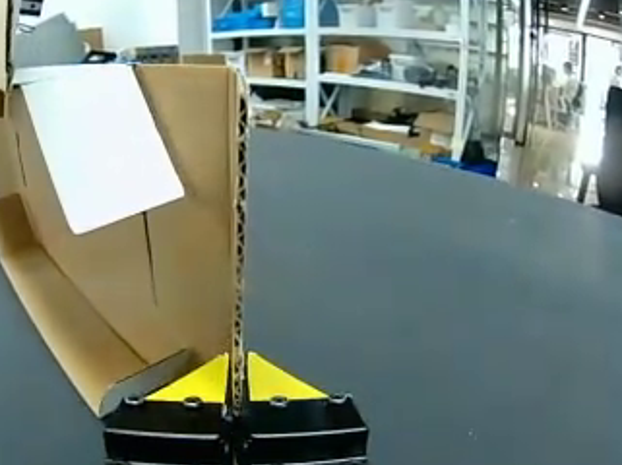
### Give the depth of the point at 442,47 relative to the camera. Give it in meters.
2.48 m.

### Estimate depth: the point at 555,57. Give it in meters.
3.43 m.

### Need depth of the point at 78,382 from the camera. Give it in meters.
0.16 m.

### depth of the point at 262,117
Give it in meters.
3.11 m.

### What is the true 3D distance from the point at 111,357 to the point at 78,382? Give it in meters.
0.02 m.

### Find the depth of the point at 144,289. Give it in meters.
0.15 m.

